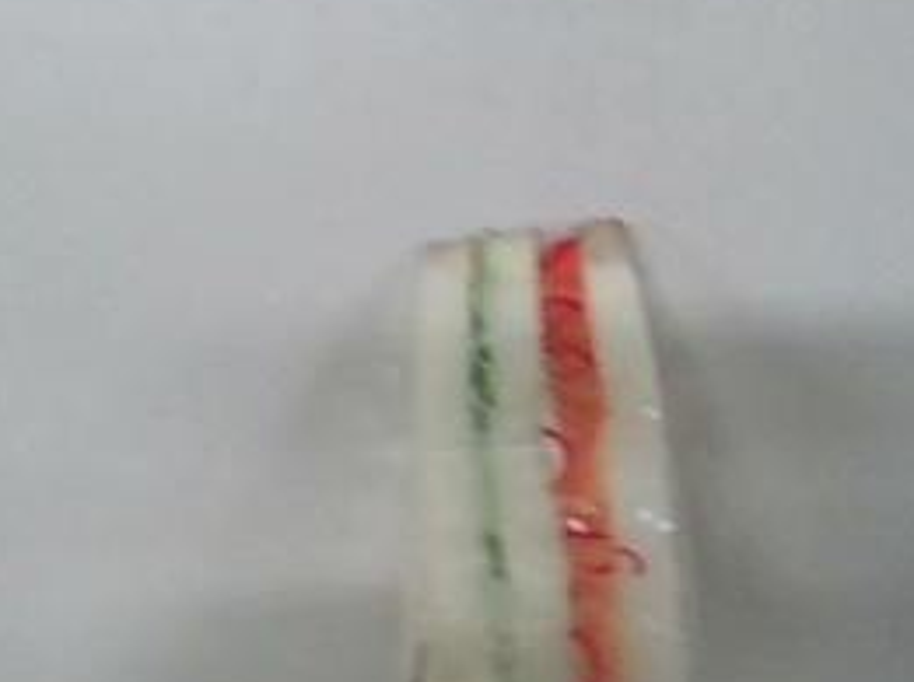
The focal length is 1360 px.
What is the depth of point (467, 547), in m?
0.25
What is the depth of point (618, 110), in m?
0.31
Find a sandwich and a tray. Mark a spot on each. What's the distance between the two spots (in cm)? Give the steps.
Sandwich: at (534, 585), depth ≈ 24.8 cm
Tray: at (8, 375), depth ≈ 32.6 cm
Difference in the image plane ≈ 12.6 cm
Depth difference = 32.6 − 24.8 = 7.8 cm
Total distance = √(difference in the image plane² + depth difference²) = √(12.6² + 7.8²) = 14.8 cm
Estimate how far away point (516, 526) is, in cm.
25.0
